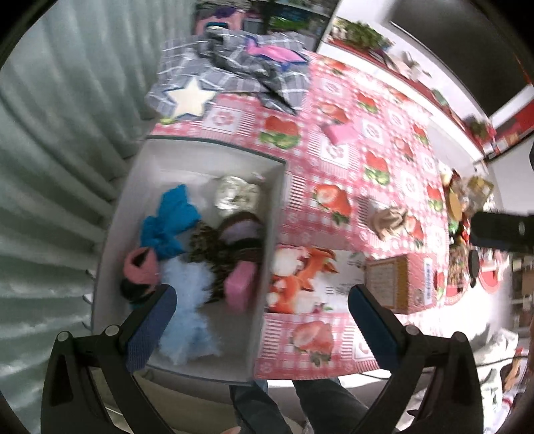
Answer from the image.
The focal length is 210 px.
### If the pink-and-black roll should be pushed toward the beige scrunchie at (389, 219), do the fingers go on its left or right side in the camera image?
Left

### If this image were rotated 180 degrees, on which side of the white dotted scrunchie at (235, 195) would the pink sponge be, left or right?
Left

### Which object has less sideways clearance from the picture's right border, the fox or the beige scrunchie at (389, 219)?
The beige scrunchie

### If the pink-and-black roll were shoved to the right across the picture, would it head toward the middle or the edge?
The middle

